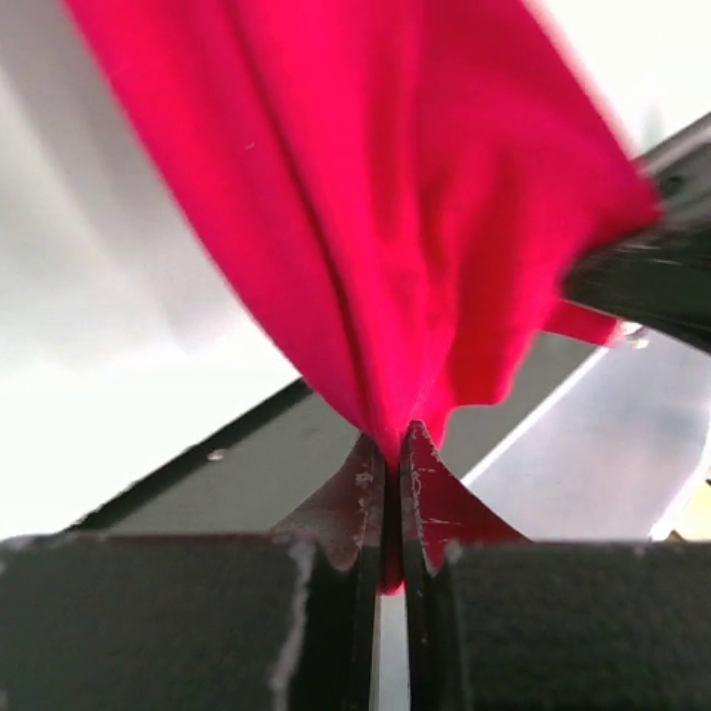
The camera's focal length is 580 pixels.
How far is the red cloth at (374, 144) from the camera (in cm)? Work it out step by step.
Actual size: about 11.8 cm
Edge pixels: (213, 254), (541, 31)
Size in pixels = sqrt((541 - 213)^2 + (254 - 31)^2) = 397 px
Distance from the camera = focal length * actual size / size in pixels = 580 * 11.8 / 397 = 17.2 cm
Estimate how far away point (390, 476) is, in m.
0.103
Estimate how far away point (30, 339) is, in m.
0.158
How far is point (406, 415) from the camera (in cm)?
13.3
